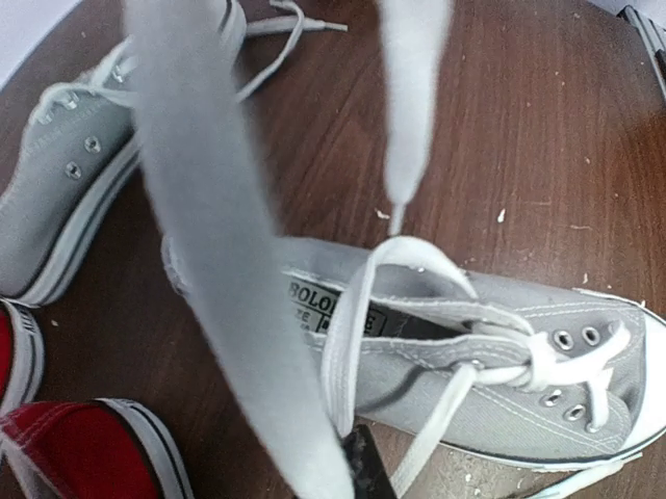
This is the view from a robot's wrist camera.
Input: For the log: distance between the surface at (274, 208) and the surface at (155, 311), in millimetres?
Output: Roughly 85 mm.
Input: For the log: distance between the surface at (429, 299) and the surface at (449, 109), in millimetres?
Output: Roughly 154 mm.
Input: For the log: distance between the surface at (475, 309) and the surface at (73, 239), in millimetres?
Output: Roughly 204 mm.
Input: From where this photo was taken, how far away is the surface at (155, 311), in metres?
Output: Estimated at 0.166 m.
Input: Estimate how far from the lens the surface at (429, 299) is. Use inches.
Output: Roughly 4.2 in.
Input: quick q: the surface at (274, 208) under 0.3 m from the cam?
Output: Yes.
